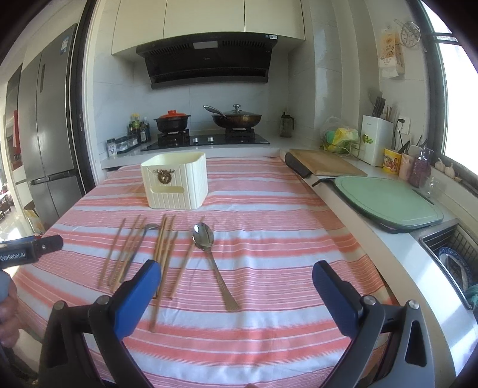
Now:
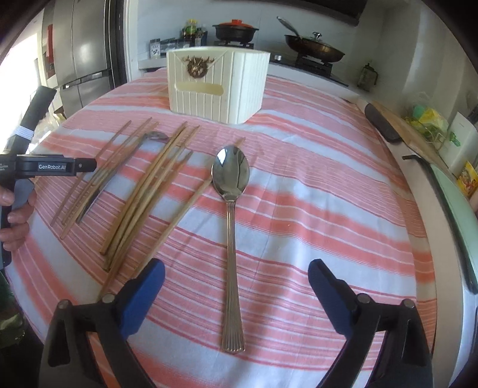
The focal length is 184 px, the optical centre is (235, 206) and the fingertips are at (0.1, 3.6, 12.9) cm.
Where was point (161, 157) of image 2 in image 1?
[161, 238]
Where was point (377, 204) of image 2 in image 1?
[296, 224]
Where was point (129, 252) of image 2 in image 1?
[164, 286]
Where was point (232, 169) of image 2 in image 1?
[204, 234]
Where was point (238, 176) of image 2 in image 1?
[208, 236]
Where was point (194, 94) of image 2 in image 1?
[165, 194]
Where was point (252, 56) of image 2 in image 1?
[195, 162]
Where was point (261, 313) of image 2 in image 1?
[241, 289]
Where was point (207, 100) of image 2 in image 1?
[174, 197]
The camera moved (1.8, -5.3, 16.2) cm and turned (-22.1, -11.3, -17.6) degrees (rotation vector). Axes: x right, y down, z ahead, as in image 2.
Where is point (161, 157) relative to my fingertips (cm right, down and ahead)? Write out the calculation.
Match in image 1: (161, 238)
Lens distortion: too large to triangulate
Depth by eye ≈ 21.3 cm
Right of the camera ≈ -9.3 cm
Down from the camera ≈ -6.2 cm
From the fingertips = (right, down, depth) − fingertips = (-9.3, -6.2, 21.3) − (0.1, 3.6, 12.9) = (-9.4, -9.8, 8.4) cm
Would the fingertips close on that exact spot? no
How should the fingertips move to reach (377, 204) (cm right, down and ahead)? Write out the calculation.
Match in image 1: (296, 224)
Lens distortion: too large to triangulate
Depth by eye ≈ 20.4 cm
Right of the camera ≈ 20.0 cm
Down from the camera ≈ -0.3 cm
From the fingertips = (right, down, depth) − fingertips = (20.0, -0.3, 20.4) − (0.1, 3.6, 12.9) = (19.9, -3.9, 7.5) cm
Would the fingertips close on that exact spot? no
